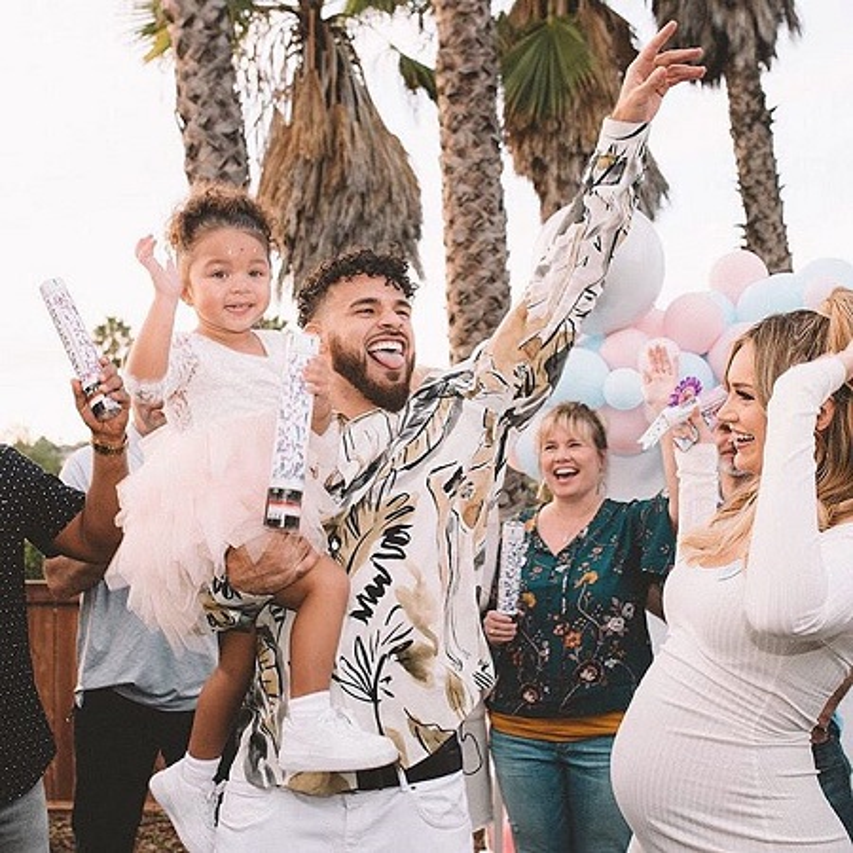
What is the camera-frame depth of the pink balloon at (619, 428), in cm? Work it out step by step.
Edge pixels: (598, 415), (646, 415)
Physical size across the view ≈ 19.1 cm
Apparent size = 646 - 598 = 48 px
Focal length ≈ 1290 px
Distance from the camera = focal length * physical size / apparent size = 1290 * 19.1 / 48 = 513.3 cm
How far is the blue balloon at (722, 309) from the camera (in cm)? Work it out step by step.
Edge pixels: (708, 291), (725, 329)
Physical size across the view ≈ 17.6 cm
Apparent size = sqrt((725 - 708)^2 + (329 - 291)^2) = 42 px
Distance from the camera = focal length * physical size / apparent size = 1290 * 17.6 / 42 = 540.6 cm
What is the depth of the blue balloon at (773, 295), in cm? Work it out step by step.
Edge pixels: (735, 308), (801, 286)
Physical size across the view ≈ 28.4 cm
Apparent size = sqrt((801 - 735)^2 + (308 - 286)^2) = 70 px
Distance from the camera = focal length * physical size / apparent size = 1290 * 28.4 / 70 = 523.4 cm
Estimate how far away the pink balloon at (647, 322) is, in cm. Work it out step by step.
Edge pixels: (641, 331), (664, 311)
Physical size across the view ≈ 13.0 cm
Apparent size = sqrt((664 - 641)^2 + (331 - 311)^2) = 30 px
Distance from the camera = focal length * physical size / apparent size = 1290 * 13.0 / 30 = 559.0 cm
